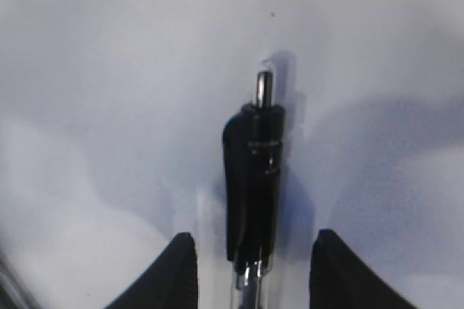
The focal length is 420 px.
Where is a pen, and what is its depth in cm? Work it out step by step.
Pixel: (254, 223)
Edge pixels: (226, 219), (276, 222)
Size in the image = √((276 - 226)² + (222 - 219)²) = 50 px
True size ≈ 1.4 cm
Depth = focal length × true size / size in the image = 420 × 1.4 / 50 = 11.8 cm
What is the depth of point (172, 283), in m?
0.088
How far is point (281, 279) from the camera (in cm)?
13.2
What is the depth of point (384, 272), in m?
0.127
